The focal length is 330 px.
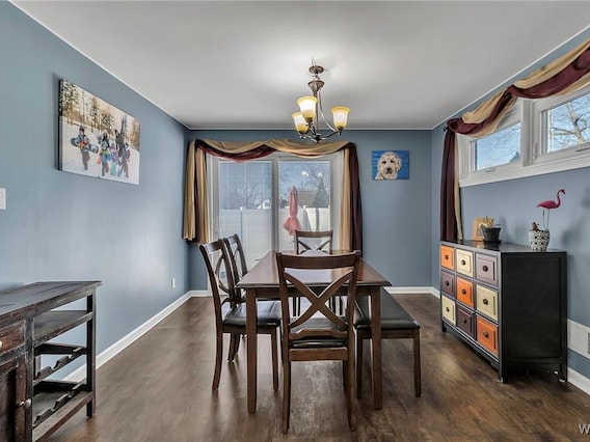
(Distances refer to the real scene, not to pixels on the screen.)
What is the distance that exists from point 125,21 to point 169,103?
5.25 ft

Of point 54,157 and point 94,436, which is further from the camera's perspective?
point 54,157

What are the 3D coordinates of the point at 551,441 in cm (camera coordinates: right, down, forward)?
(132, 114, 165)

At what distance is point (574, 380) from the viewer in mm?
2179

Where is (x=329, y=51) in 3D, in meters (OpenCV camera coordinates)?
(0.26, -1.25, 2.41)

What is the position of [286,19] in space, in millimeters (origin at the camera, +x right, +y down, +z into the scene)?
(-50, -1234, 2023)

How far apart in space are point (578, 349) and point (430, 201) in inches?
110

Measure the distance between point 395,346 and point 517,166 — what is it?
1.93 m

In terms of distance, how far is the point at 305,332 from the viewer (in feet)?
6.01

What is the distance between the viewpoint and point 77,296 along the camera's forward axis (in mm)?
1876

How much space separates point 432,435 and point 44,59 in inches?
126

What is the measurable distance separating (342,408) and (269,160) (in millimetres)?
3521

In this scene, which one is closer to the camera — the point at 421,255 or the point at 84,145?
the point at 84,145

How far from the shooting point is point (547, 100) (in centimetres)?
252

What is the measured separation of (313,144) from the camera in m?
4.62

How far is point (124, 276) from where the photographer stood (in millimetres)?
3068

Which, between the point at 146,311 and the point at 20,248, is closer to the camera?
the point at 20,248

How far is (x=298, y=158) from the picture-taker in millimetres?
4799

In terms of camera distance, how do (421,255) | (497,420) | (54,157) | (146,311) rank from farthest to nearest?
(421,255) > (146,311) > (54,157) > (497,420)

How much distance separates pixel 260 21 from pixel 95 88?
4.87 feet

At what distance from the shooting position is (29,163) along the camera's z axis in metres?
2.05

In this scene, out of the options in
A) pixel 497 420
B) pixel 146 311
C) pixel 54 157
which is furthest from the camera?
pixel 146 311

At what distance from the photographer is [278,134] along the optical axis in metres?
4.71
